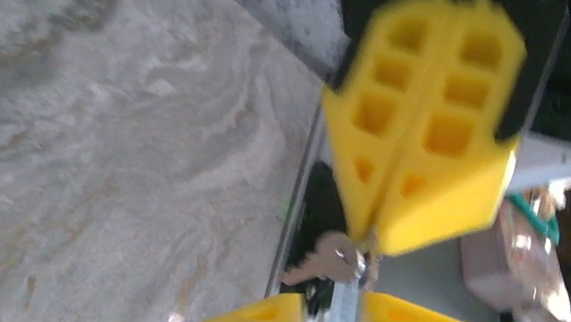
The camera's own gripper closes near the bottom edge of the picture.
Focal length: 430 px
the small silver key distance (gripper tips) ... 2.7 cm
